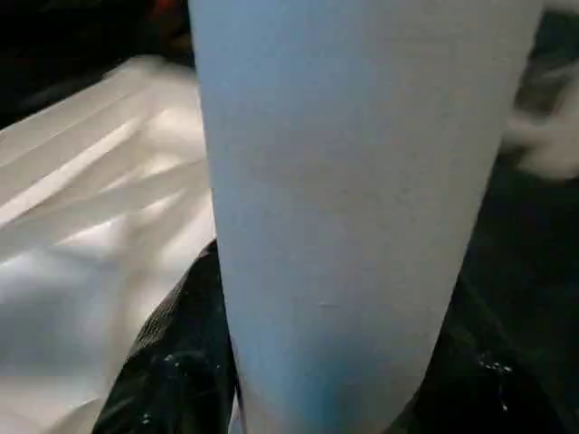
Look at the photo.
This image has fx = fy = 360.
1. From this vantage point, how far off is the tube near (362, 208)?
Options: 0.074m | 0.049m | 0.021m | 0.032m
0.049m
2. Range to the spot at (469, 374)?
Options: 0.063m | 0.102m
0.063m
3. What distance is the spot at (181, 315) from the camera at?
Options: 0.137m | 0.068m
0.068m
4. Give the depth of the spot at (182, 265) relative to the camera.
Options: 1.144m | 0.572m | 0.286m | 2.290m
0.286m
